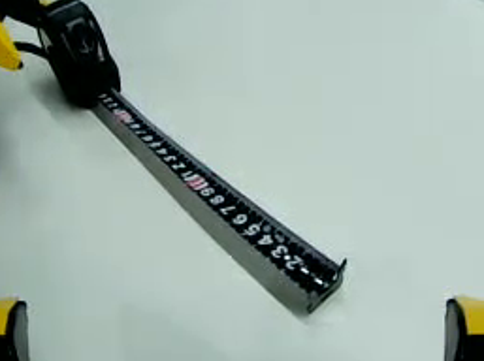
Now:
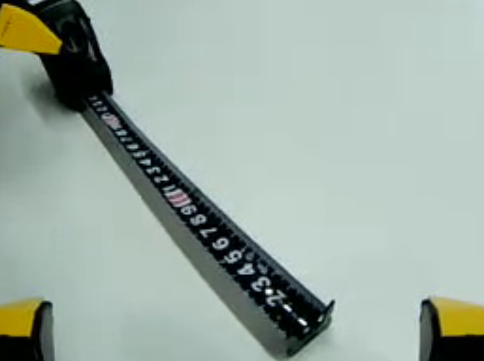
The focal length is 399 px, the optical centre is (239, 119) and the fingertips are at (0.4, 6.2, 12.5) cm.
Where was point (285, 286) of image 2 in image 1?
[301, 252]
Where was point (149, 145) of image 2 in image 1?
[163, 136]
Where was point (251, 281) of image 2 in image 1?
[270, 249]
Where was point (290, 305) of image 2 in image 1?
[307, 267]
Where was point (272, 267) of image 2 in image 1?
[287, 237]
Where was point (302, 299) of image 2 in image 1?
[317, 262]
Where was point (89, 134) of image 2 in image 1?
[101, 129]
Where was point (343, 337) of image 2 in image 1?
[354, 297]
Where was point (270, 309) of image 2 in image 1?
[289, 271]
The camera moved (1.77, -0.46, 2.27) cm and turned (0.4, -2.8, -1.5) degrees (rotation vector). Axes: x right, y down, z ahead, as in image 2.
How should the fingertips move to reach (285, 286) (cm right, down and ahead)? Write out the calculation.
Same point in image 1: (301, 252)
Lens distortion: large, but it mostly cancels out here
Corrected for the turn = (301, 252) rotated by (-0.4, 2.8, 1.5) degrees = (318, 258)
Disparity in x = 318 - 285 = 33 px
Pixels from centre = 318 - 239 = 79 px
Depth = (focal length · move right - pixels from centre · move ahead) / disparity = (399 · 1.77 - 79 · 2.27) / 33 = (706.23 - 179.33) / 33 = 526.9 / 33 = 16.0 cm
Right of the camera ≈ 2.0 cm
Down from the camera ≈ 7.2 cm
Offset = (right, down, depth) - fingertips = (2.0, 7.2, 16.0) - (0.4, 6.2, 12.5) = (1.6, 1.0, 3.5) cm
Would closing now pinch that exact spot? no
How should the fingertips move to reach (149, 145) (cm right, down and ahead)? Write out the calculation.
Same point in image 1: (163, 136)
Lens distortion: small
Corrected for the turn = (163, 136) rotated by (-0.4, 2.8, 1.5) degrees = (183, 137)
Disparity in x = 183 - 149 = 34 px
Pixels from centre = 183 - 239 = -56 px
Depth = (focal length · move right - pixels from centre · move ahead) / disparity = (399 · 1.77 - (-56) · 2.27) / 34 = (706.23 - (-127.12)) / 34 = 833.35 / 34 = 24.5 cm
Right of the camera = (x - centre x) · depth / focal length = (149 - 239) · 24.5 / 399 = -5.5 cm
Down from the camera = (y - centre y) · depth / focal length = (145 - 119) · 24.5 / 399 = 1.6 cm
Offset = (right, down, depth) - fingertips = (-5.5, 1.6, 24.5) - (0.4, 6.2, 12.5) = (-5.9, -4.6, 12.0) cm
Would closing now pinch that exact spot? no
